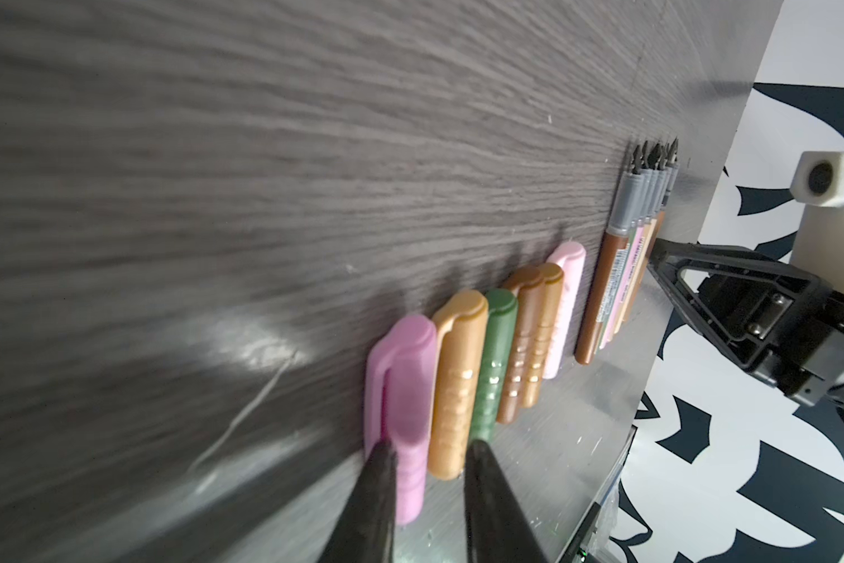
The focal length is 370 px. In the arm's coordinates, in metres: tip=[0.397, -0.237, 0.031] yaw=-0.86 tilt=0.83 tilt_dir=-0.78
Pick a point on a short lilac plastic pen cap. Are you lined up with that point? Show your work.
Short lilac plastic pen cap: at (402, 359)
Going straight down, the gripper lands at: (411, 455)
Gap right in the image ≈ 0.000 m
Gap up in the image ≈ 0.028 m
Image right, in the arm's axes = (cos(yaw), sin(yaw)) = (cos(-0.86), sin(-0.86)) = (0.652, -0.758)
Image up, in the arm's axes = (-sin(yaw), cos(yaw)) = (0.758, 0.652)
Move = gap right × image right + gap up × image up = 0.000 × (0.652, -0.758) + 0.028 × (0.758, 0.652) = (0.021, 0.018) m
Target = tip + move = (0.397, -0.237) + (0.021, 0.018) = (0.418, -0.219) m
Length of the move = √(0.021² + 0.018²) = 0.028 m
Lined up (within 0.02 m)? 0.028 ≥ 0.02, so no
